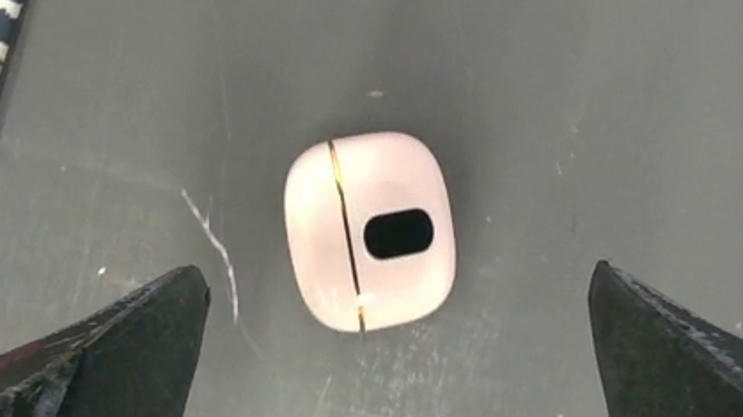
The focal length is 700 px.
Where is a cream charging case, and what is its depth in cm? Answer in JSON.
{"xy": [369, 226], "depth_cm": 18.3}
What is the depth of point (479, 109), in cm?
21.0
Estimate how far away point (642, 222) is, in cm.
22.4
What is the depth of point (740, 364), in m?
0.092
